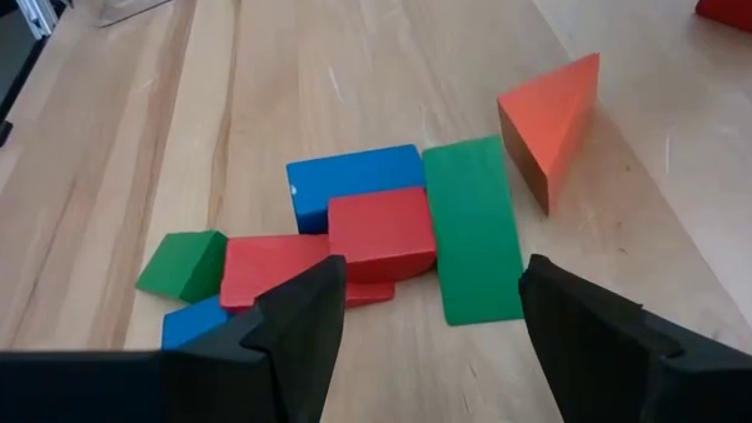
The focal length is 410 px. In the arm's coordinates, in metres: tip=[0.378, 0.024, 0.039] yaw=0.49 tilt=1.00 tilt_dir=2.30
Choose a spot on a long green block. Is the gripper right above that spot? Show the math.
Long green block: pixel (473, 228)
Spot straight below the gripper: (471, 316)
Gap right in the image ≈ 0.006 m
Gap up in the image ≈ 0.028 m
Image right, in the arm's axes = (cos(yaw), sin(yaw)) = (cos(0.49), sin(0.49)) = (0.882, 0.471)
Image up, in the arm's axes = (-sin(yaw), cos(yaw)) = (-0.471, 0.882)
Move = gap right · image right + gap up · image up = 0.006 · (0.882, 0.471) + 0.028 · (-0.471, 0.882) = (-0.008, 0.028) m
Goal = tip + move = (0.378, 0.024) + (-0.008, 0.028) = (0.370, 0.052) m
Distance to move = √((-0.008)² + 0.028²) = 0.029 m
Lined up (within 0.02 m)? 0.029 ≥ 0.02, so no
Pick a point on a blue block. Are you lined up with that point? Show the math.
Blue block: pixel (354, 173)
Spot straight below the gripper: (471, 316)
Gap right in the image ≈ -0.042 m
Gap up in the image ≈ 0.062 m
Image right, in the arm's axes = (cos(yaw), sin(yaw)) = (cos(0.49), sin(0.49)) = (0.882, 0.471)
Image up, in the arm's axes = (-sin(yaw), cos(yaw)) = (-0.471, 0.882)
Move = gap right · image right + gap up · image up = -0.042 · (0.882, 0.471) + 0.062 · (-0.471, 0.882) = (-0.066, 0.035) m
Goal = tip + move = (0.378, 0.024) + (-0.066, 0.035) = (0.312, 0.059) m
Distance to move = √((-0.066)² + 0.035²) = 0.075 m
Lined up (within 0.02 m)? 0.075 ≥ 0.02, so no
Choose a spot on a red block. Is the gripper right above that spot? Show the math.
Red block: pixel (379, 232)
Spot straight below the gripper: (471, 316)
Gap right in the image ≈ -0.027 m
Gap up in the image ≈ 0.027 m
Image right, in the arm's axes = (cos(yaw), sin(yaw)) = (cos(0.49), sin(0.49)) = (0.882, 0.471)
Image up, in the arm's axes = (-sin(yaw), cos(yaw)) = (-0.471, 0.882)
Move = gap right · image right + gap up · image up = -0.027 · (0.882, 0.471) + 0.027 · (-0.471, 0.882) = (-0.037, 0.011) m
Goal = tip + move = (0.378, 0.024) + (-0.037, 0.011) = (0.341, 0.035) m
Distance to move = √((-0.037)² + 0.011²) = 0.039 m
Lined up (within 0.02 m)? 0.039 ≥ 0.02, so no
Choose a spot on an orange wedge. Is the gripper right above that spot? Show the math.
Orange wedge: pixel (548, 123)
Spot straight below the gripper: (471, 316)
Gap right in the image ≈ 0.038 m
Gap up in the image ≈ 0.057 m
Image right, in the arm's axes = (cos(yaw), sin(yaw)) = (cos(0.49), sin(0.49)) = (0.882, 0.471)
Image up, in the arm's axes = (-sin(yaw), cos(yaw)) = (-0.471, 0.882)
Move = gap right · image right + gap up · image up = 0.038 · (0.882, 0.471) + 0.057 · (-0.471, 0.882) = (0.007, 0.068) m
Goal = tip + move = (0.378, 0.024) + (0.007, 0.068) = (0.385, 0.092) m
Distance to move = √(0.007² + 0.068²) = 0.068 m
Lined up (within 0.02 m)? 0.068 ≥ 0.02, so no
